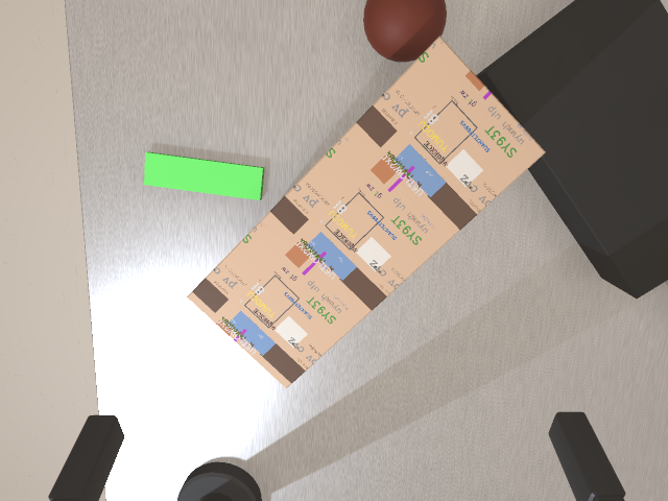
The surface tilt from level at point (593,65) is 0°.
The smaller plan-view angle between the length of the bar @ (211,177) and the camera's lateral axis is 7°.
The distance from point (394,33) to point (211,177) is 8.1 inches.
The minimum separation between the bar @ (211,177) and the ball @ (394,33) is 5.6 inches.
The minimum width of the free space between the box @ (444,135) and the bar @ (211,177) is 0.7 inches.
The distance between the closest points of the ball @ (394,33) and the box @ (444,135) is 0.3 inches.
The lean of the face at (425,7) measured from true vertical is 66°.
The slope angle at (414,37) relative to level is 39°.
